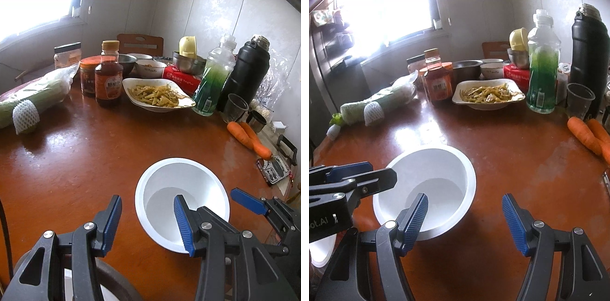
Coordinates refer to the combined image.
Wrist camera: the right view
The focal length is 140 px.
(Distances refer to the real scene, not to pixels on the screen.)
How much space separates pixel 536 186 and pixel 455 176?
4.10 inches

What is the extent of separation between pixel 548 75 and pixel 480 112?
0.561ft

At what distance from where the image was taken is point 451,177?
0.173m

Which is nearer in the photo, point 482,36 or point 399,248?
point 399,248

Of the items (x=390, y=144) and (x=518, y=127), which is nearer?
(x=518, y=127)

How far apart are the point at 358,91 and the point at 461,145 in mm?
1313

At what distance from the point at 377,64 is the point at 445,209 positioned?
1502 millimetres

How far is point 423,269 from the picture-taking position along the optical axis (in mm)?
110

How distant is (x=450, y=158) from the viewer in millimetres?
154

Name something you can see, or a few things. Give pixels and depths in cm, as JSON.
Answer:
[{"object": "bench", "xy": [515, 162], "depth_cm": 19.3}, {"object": "white bowl", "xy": [445, 194], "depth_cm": 16.8}]

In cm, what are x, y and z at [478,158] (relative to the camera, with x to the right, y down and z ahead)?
(2.8, 1.1, 21.2)

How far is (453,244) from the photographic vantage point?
12.9 centimetres

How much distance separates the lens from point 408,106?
0.408 m

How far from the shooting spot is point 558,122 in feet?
0.794

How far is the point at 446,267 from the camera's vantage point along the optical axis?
11.1cm

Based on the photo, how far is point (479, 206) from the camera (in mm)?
157

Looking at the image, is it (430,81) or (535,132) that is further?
(430,81)

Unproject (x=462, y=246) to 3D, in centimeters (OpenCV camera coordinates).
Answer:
(0.2, 10.0, 12.6)
